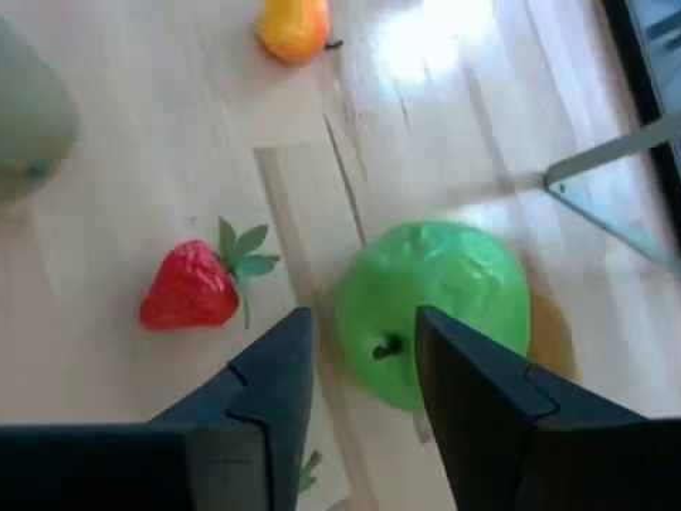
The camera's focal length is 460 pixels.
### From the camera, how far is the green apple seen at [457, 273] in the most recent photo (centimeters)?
The camera sees the green apple seen at [457, 273] in the most recent photo at a depth of 15.8 cm.

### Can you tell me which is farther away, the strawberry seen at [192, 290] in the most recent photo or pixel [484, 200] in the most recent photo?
Of the strawberry seen at [192, 290] in the most recent photo and pixel [484, 200] in the most recent photo, the camera is farther from pixel [484, 200] in the most recent photo.

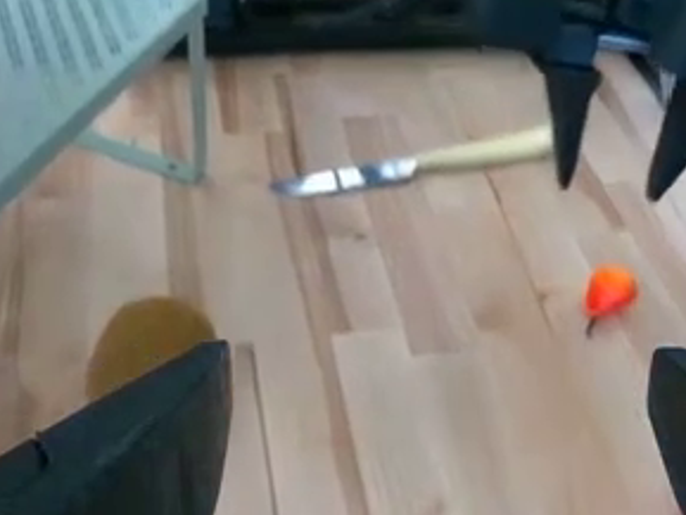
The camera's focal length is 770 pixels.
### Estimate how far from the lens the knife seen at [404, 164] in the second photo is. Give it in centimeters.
Seen from the camera, the knife seen at [404, 164] in the second photo lies at a depth of 53.3 cm.

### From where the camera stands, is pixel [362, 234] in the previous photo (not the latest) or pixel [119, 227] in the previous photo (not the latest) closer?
Looking at pixel [362, 234] in the previous photo (not the latest) and pixel [119, 227] in the previous photo (not the latest), the camera sits closer to pixel [119, 227] in the previous photo (not the latest).

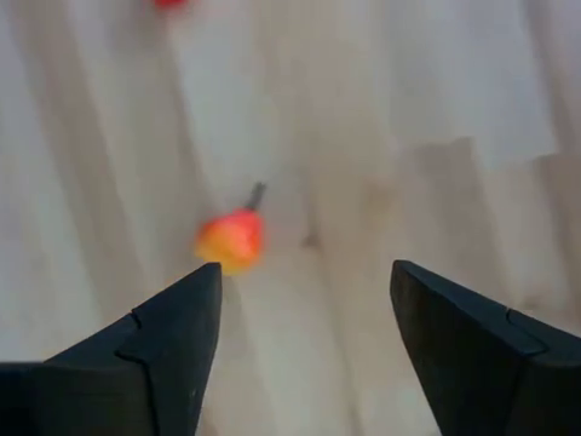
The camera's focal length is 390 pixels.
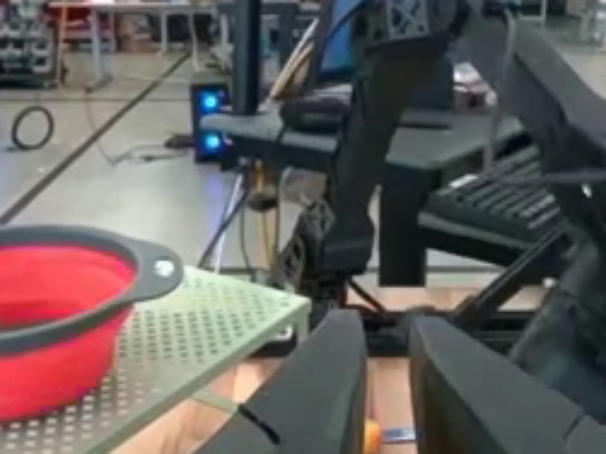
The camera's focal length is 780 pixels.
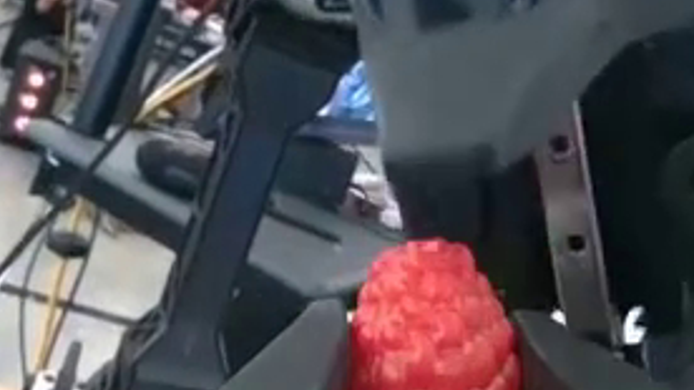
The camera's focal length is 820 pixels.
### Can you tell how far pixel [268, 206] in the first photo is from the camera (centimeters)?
Measured from the camera, pixel [268, 206] in the first photo is 19.9 cm away.

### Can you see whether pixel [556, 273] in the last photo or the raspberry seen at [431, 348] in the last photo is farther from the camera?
Looking at pixel [556, 273] in the last photo and the raspberry seen at [431, 348] in the last photo, the one further back is pixel [556, 273] in the last photo.

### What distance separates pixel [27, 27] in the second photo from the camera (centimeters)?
The depth of pixel [27, 27] in the second photo is 37.7 cm.

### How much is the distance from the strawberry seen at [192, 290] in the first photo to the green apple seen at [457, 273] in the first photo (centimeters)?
Taking depth into account, the strawberry seen at [192, 290] in the first photo and the green apple seen at [457, 273] in the first photo are 8.9 cm apart.

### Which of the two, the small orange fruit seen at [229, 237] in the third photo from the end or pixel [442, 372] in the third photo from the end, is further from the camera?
In terms of distance to the camera, between the small orange fruit seen at [229, 237] in the third photo from the end and pixel [442, 372] in the third photo from the end the larger belongs to the small orange fruit seen at [229, 237] in the third photo from the end.

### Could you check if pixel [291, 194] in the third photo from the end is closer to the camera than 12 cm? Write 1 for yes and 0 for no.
0

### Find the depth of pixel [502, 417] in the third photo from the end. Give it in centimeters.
The estimated depth of pixel [502, 417] in the third photo from the end from the camera is 6.5 cm.

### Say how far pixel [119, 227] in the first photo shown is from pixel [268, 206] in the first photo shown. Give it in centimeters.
Going straight from pixel [119, 227] in the first photo shown to pixel [268, 206] in the first photo shown covers 6.1 cm.

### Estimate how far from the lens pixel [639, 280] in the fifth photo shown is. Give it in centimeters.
The camera sees pixel [639, 280] in the fifth photo shown at a depth of 16.3 cm.

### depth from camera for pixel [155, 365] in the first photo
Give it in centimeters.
The depth at pixel [155, 365] in the first photo is 16.2 cm.

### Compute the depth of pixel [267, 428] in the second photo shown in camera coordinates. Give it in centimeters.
The camera's distance to pixel [267, 428] in the second photo shown comes out to 39.5 cm.

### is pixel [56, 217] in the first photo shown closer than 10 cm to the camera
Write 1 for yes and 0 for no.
0

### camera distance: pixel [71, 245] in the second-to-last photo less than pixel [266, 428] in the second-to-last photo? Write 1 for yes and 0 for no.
0

